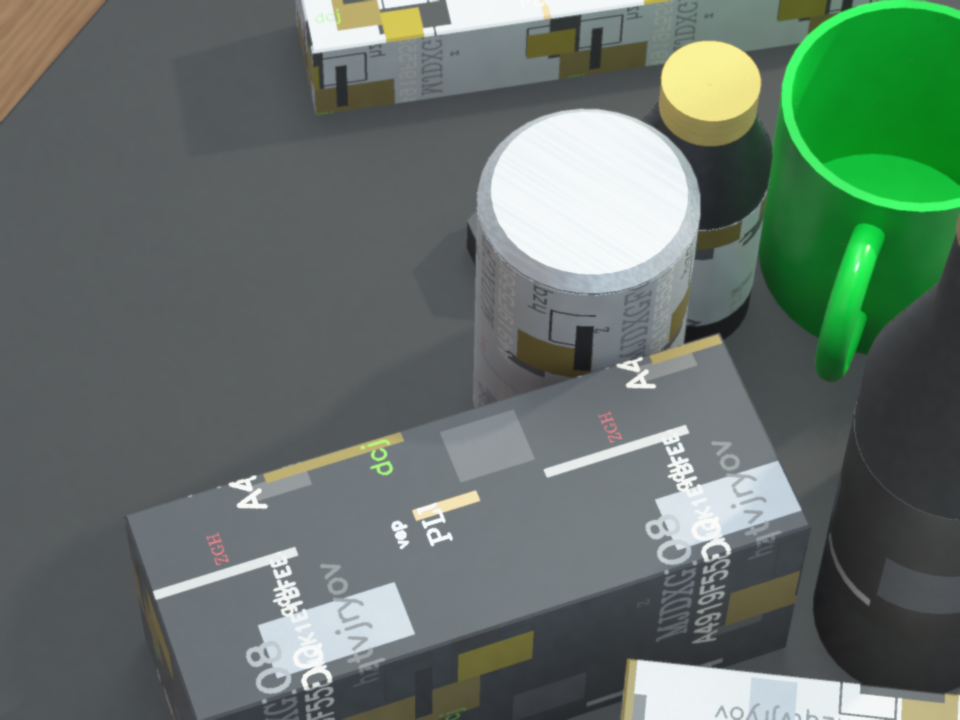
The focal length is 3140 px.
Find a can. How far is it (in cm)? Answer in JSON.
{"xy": [580, 250], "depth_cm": 91.6}
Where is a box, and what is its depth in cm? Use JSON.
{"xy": [484, 557], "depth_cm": 90.9}
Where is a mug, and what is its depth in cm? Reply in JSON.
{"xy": [881, 144], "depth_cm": 107.5}
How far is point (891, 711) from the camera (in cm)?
89.2
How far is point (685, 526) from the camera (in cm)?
91.6
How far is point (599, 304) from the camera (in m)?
0.918
